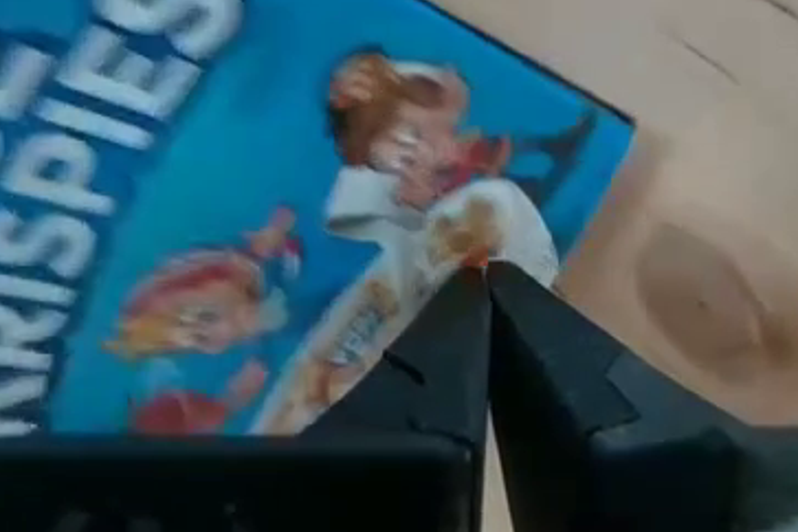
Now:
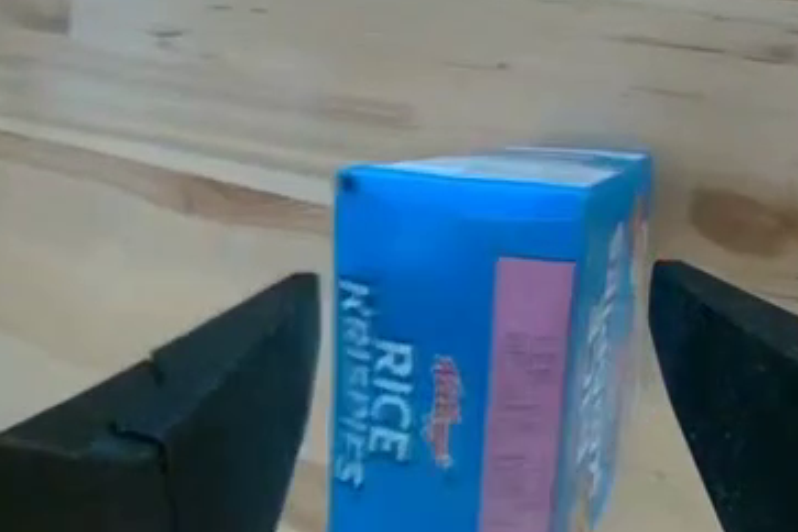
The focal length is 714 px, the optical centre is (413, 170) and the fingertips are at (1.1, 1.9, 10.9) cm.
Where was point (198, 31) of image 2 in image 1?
out of view
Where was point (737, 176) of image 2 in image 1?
[738, 232]
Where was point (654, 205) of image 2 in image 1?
[593, 207]
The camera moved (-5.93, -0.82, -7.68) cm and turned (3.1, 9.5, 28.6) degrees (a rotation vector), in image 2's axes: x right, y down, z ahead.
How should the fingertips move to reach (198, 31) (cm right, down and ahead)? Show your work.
In image 1: out of view, so can't triangulate
Depth by eye ~ 27.1 cm
Right of the camera = (x - centre x) * depth / focal length = (198 - 413) * 27.1 / 714 = -8.2 cm
Down from the camera = (y - centre y) * depth / focal length = (31 - 170) * 27.1 / 714 = -5.3 cm
Offset = (right, down, depth) - fingertips = (-8.2, -5.3, 27.1) - (1.1, 1.9, 10.9) = (-9.3, -7.2, 16.2) cm
Is that point where the fingertips would close? no
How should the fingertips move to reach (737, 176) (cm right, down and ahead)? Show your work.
In image 1: (738, 232)
Lens distortion: small
With the camera's turn undone = (738, 232) rotated by (-3.1, -9.5, -28.6) degrees = (608, 139)
Parallax in x = 608 - 737 = -129 px
Pixels from centre = 608 - 413 = 195 px
Depth = (focal length * move right - pixels from centre * move ahead) / parallax = (714 * (-5.93) - 195 * (-7.68)) / (-129) = (-4234.02 - (-1497.6)) / (-129) = -2736.42 / (-129) = 21.2 cm
Right of the camera = (x - centre x) * depth / focal length = (737 - 413) * 21.2 / 714 = 9.6 cm
Down from the camera = (y - centre y) * depth / focal length = (176 - 170) * 21.2 / 714 = 0.2 cm
Offset = (right, down, depth) - fingertips = (9.6, 0.2, 21.2) - (1.1, 1.9, 10.9) = (8.5, -1.7, 10.3) cm
Is that point where the fingertips would close? no
